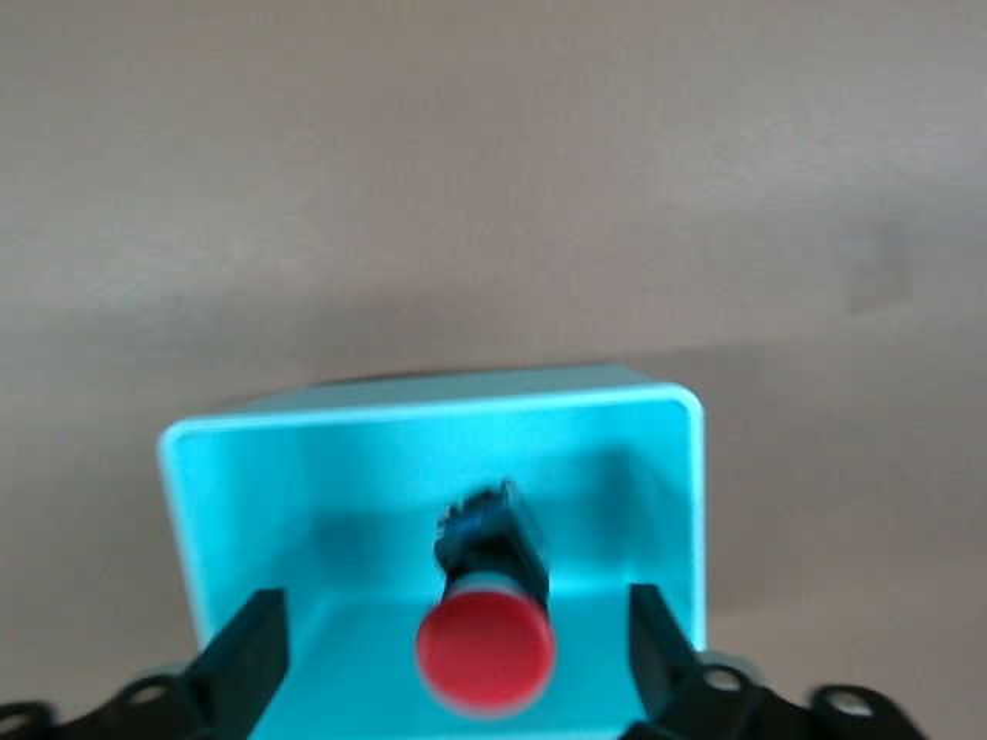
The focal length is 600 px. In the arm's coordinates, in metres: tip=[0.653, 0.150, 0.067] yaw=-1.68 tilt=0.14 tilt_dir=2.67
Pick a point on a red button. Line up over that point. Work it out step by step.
Red button: at (483, 649)
Spot straight below the gripper: (460, 602)
Gap right in the picture ≈ 0.007 m
Gap up in the picture ≈ -0.010 m
Picture right, in the arm's axes = (cos(yaw), sin(yaw)) = (cos(-1.68), sin(-1.68)) = (-0.109, -0.994)
Picture up, in the arm's axes = (-sin(yaw), cos(yaw)) = (0.994, -0.109)
Move = gap right × picture right + gap up × picture up = 0.007 × (-0.109, -0.994) + (-0.010) × (0.994, -0.109) = (-0.011, -0.006) m
New position = tip + move = (0.653, 0.150) + (-0.011, -0.006) = (0.642, 0.144) m
Distance to move = √((-0.011)² + (-0.006)²) = 0.013 m
Already lined up (within 0.02 m)? 0.013 < 0.02, so yes
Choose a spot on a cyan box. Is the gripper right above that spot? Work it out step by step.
Cyan box: at (677, 511)
Spot straight below the gripper: (460, 602)
Gap right in the picture ≈ 0.062 m
Gap up in the picture ≈ 0.018 m
Picture right, in the arm's axes = (cos(yaw), sin(yaw)) = (cos(-1.68), sin(-1.68)) = (-0.109, -0.994)
Picture up, in the arm's axes = (-sin(yaw), cos(yaw)) = (0.994, -0.109)
Move = gap right × picture right + gap up × picture up = 0.062 × (-0.109, -0.994) + 0.018 × (0.994, -0.109) = (0.011, -0.064) m
New position = tip + move = (0.653, 0.150) + (0.011, -0.064) = (0.664, 0.086) m
Distance to move = √(0.011² + (-0.064)²) = 0.065 m
Lined up (within 0.02 m)? 0.065 ≥ 0.02, so no
